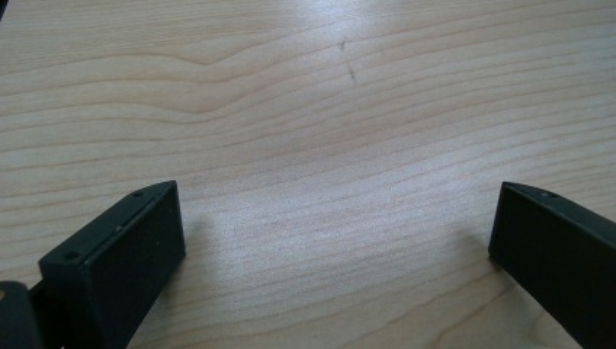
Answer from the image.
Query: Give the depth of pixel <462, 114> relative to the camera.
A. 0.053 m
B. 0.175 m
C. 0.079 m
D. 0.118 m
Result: D
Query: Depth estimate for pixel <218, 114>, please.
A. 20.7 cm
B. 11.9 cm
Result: B
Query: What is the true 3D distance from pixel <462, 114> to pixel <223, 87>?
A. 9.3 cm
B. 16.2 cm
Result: A
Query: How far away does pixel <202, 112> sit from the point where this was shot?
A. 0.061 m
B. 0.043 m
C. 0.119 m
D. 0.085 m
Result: C
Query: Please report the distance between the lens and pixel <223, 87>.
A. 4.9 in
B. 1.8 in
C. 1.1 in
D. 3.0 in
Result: A
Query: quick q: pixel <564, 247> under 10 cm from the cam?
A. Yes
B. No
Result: A
